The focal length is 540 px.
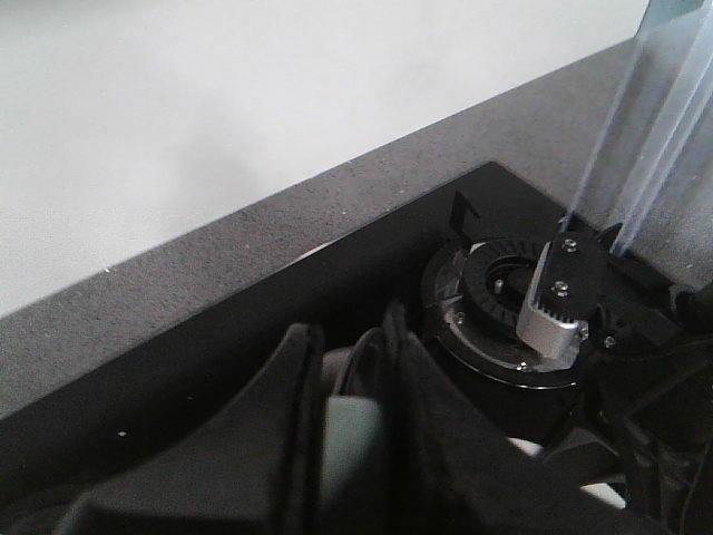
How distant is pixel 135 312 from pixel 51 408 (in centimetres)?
10.2

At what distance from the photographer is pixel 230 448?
0.071m

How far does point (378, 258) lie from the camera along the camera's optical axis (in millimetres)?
558

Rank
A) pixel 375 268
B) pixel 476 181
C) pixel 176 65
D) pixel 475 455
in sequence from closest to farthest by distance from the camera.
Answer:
1. pixel 475 455
2. pixel 176 65
3. pixel 375 268
4. pixel 476 181

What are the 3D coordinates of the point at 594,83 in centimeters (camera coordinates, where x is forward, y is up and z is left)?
(81.6, 23.7, -35.1)

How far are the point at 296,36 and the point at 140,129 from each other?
6.39 inches

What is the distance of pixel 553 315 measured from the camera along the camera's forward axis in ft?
0.830

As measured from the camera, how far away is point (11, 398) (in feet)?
1.448

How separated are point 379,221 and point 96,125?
0.289m

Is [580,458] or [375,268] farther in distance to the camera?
[375,268]

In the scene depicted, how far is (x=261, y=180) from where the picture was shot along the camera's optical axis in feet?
1.945

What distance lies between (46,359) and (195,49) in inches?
11.36

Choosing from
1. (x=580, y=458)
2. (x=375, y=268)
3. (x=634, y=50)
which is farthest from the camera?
(x=634, y=50)

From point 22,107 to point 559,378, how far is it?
0.462 m

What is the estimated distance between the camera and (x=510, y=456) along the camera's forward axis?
73 millimetres

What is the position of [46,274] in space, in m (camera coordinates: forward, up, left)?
(0.499, -0.029, 0.282)

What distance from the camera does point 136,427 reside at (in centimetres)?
42.7

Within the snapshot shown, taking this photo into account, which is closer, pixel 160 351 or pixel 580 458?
pixel 580 458

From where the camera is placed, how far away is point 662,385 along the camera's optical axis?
253 mm

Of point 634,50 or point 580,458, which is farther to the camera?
point 634,50

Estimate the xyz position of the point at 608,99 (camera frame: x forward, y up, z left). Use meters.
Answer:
(0.785, 0.204, -0.358)

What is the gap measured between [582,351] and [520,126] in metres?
0.507

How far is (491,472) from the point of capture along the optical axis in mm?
67
